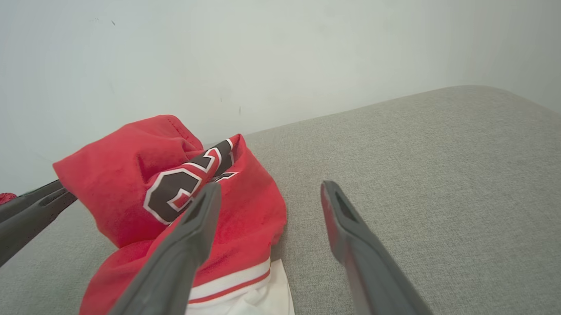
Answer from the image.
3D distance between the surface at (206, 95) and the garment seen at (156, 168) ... 465 mm
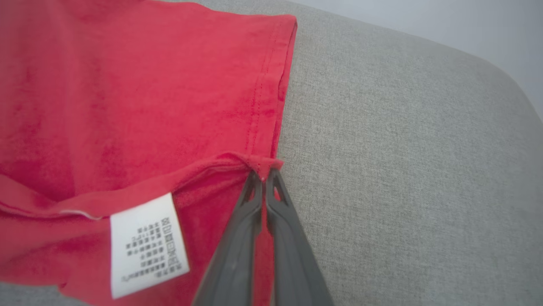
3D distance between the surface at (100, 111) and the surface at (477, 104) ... 330 mm
